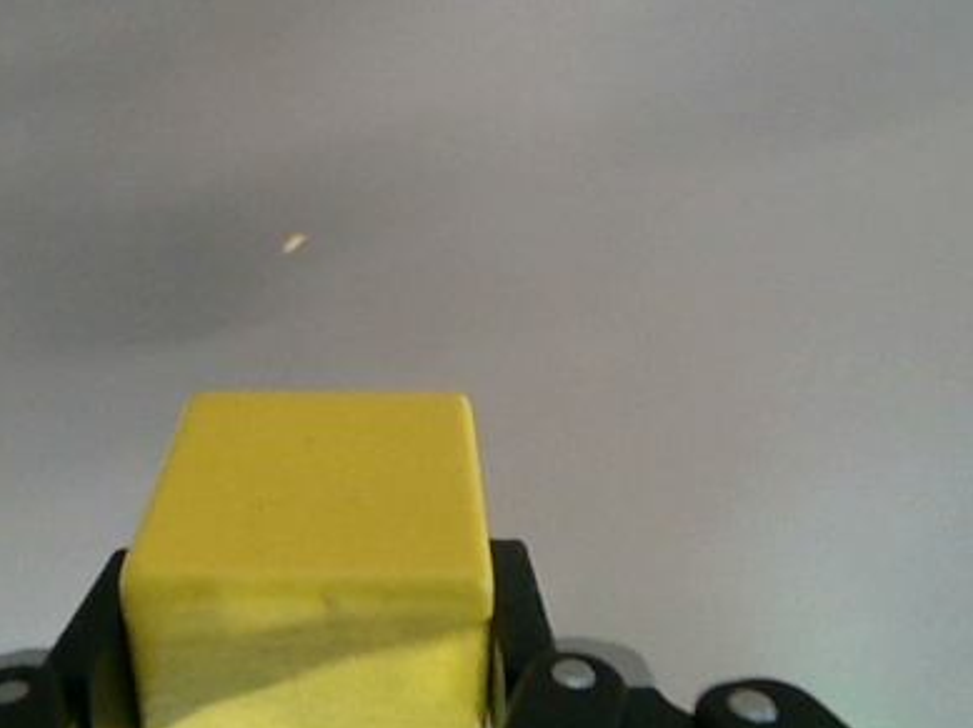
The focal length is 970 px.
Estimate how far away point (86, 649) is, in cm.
12.5
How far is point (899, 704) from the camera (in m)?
0.467
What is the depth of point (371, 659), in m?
0.129
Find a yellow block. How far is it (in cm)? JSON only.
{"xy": [306, 584], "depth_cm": 12.7}
